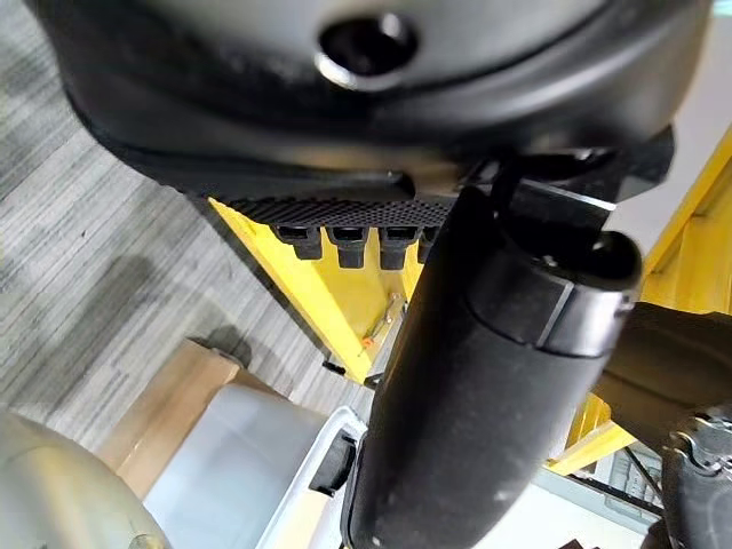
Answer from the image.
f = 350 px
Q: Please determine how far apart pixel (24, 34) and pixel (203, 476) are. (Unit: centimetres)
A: ~78.2 centimetres
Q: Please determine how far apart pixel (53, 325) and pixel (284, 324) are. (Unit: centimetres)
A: ~61.8 centimetres
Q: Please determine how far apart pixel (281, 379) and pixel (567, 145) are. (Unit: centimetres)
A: ~132.8 centimetres
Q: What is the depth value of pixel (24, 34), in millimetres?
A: 483 millimetres or so.
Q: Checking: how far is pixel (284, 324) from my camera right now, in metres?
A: It's roughly 1.184 metres from the lens.
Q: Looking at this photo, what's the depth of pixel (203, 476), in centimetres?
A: Somewhere near 68.5 centimetres.
